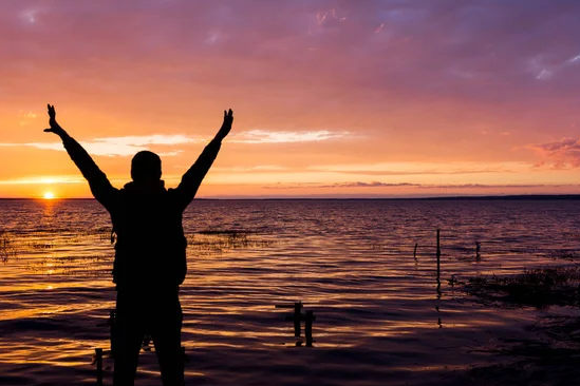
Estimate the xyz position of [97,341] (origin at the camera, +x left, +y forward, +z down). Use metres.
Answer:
(6.43, 17.34, 4.97)

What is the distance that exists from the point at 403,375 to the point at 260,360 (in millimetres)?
4129

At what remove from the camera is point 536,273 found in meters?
34.0

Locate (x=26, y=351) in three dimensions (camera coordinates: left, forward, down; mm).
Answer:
(8172, 16106, 4944)

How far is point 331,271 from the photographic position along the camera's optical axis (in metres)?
36.1

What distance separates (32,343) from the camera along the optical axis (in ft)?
56.3

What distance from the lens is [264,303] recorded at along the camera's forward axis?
24.5 metres

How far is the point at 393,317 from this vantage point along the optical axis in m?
21.2

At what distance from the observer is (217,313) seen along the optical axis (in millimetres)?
21913

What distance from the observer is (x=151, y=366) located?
14.4 meters

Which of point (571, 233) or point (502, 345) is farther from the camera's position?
point (571, 233)

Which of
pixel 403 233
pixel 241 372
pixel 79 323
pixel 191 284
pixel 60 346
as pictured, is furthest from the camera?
pixel 403 233

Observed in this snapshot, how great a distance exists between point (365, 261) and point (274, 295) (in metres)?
17.3

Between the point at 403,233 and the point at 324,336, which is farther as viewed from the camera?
the point at 403,233

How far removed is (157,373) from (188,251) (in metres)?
36.3

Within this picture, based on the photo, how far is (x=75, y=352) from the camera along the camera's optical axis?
15839mm

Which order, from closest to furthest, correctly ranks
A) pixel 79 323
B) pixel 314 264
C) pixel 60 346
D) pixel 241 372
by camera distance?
pixel 241 372 < pixel 60 346 < pixel 79 323 < pixel 314 264

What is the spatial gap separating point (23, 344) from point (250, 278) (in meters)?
16.6

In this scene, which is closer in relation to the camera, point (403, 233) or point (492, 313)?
point (492, 313)

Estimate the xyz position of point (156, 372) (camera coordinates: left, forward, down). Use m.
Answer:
(3.57, 13.89, 4.83)

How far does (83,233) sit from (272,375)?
221 feet

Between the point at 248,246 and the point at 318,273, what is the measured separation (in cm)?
2143

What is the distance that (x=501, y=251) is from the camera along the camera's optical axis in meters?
51.4
